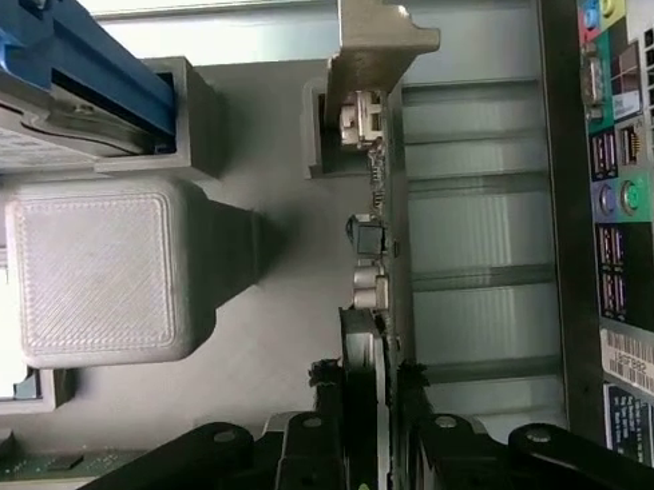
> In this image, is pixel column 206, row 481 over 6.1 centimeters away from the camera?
yes
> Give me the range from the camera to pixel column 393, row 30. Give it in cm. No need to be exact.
I'd say 12 centimeters.
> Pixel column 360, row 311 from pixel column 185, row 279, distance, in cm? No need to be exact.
Looks like 8 centimeters.
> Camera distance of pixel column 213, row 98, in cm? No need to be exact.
That's 21 centimeters.
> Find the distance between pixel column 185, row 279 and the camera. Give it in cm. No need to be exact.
Maybe 8 centimeters.
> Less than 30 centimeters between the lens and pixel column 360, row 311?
yes
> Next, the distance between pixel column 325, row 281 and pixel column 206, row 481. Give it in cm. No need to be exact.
roughly 13 centimeters
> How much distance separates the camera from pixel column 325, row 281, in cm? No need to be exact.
The camera is 22 centimeters from pixel column 325, row 281.
